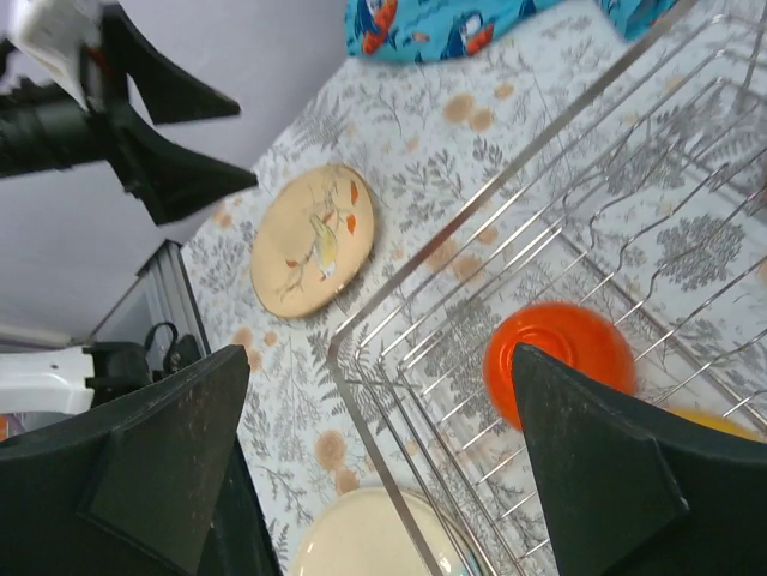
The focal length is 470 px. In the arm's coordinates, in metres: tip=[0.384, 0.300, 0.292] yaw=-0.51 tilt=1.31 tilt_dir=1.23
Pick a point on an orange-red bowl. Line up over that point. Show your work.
Orange-red bowl: at (566, 330)
Going straight down, the gripper lands at: (580, 430)
Gap right in the picture ≈ 0.017 m (as if seen from straight overhead; perspective puts the point's pixel left of the landing spot)
Gap up in the picture ≈ 0.059 m
Picture right, in the arm's axes = (cos(yaw), sin(yaw)) = (cos(-0.51), sin(-0.51)) = (0.873, -0.488)
Picture up, in the arm's axes = (-sin(yaw), cos(yaw)) = (0.488, 0.873)
Move = gap right · picture right + gap up · picture up = 0.017 · (0.873, -0.488) + 0.059 · (0.488, 0.873) = (0.044, 0.043) m
Goal = tip + move = (0.384, 0.300) + (0.044, 0.043) = (0.428, 0.343) m
Length of the move = √(0.044² + 0.043²) = 0.062 m
Lined up before moving (within 0.02 m)? 0.062 ≥ 0.02, so no
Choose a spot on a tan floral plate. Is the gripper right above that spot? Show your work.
Tan floral plate: at (357, 537)
Going straight down, the gripper lands at: (580, 430)
Gap right in the picture ≈ -0.206 m
Gap up in the picture ≈ -0.085 m
Picture right, in the arm's axes = (cos(yaw), sin(yaw)) = (cos(-0.51), sin(-0.51)) = (0.873, -0.488)
Picture up, in the arm's axes = (-sin(yaw), cos(yaw)) = (0.488, 0.873)
Move = gap right · picture right + gap up · picture up = -0.206 · (0.873, -0.488) + (-0.085) · (0.488, 0.873) = (-0.221, 0.026) m
Goal = tip + move = (0.384, 0.300) + (-0.221, 0.026) = (0.163, 0.326) m
Length of the move = √((-0.221)² + 0.026²) = 0.223 m
Lined up (within 0.02 m)? 0.223 ≥ 0.02, so no
